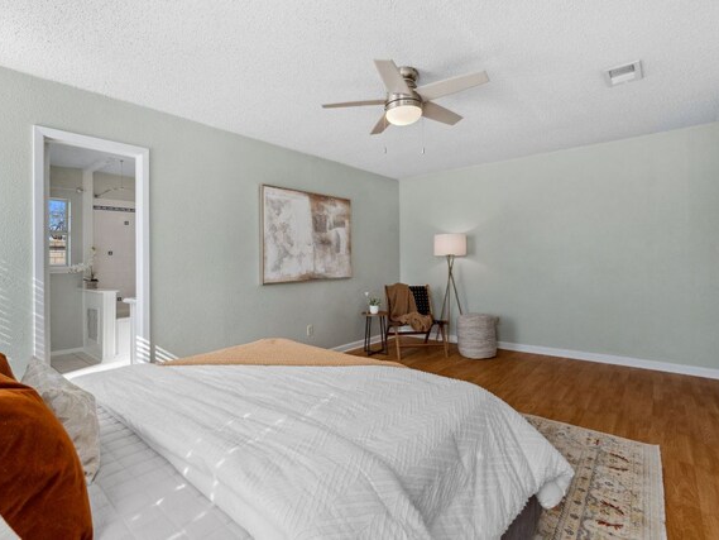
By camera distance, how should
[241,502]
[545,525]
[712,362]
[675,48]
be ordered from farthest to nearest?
[712,362] → [675,48] → [545,525] → [241,502]

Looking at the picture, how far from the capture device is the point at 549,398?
3249 millimetres

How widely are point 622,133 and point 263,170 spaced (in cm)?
371

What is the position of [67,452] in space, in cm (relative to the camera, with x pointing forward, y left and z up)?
(83, 66, -41)

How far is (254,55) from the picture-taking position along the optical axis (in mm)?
2351

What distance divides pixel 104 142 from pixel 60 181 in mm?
2705

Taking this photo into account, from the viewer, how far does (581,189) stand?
4.45 metres

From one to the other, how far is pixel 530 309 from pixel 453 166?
6.91 feet

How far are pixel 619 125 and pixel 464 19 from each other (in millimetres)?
2580

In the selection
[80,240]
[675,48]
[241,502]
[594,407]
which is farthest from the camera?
[80,240]

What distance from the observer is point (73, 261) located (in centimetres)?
489

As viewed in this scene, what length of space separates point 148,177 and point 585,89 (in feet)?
11.5

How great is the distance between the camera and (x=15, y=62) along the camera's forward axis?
2377 millimetres

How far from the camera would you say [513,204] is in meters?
4.91

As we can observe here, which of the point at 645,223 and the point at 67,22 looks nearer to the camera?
the point at 67,22

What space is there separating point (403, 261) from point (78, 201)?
15.1 ft

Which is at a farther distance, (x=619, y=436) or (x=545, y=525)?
(x=619, y=436)

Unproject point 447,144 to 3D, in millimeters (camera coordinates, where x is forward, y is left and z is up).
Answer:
(4233, -968, 1378)

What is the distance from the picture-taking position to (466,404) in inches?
61.5

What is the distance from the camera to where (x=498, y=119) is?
352 cm

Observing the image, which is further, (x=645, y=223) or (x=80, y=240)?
(x=80, y=240)

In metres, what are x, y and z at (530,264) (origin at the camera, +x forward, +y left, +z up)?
(4.82, -2.12, 0.06)

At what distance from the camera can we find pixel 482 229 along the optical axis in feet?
17.0
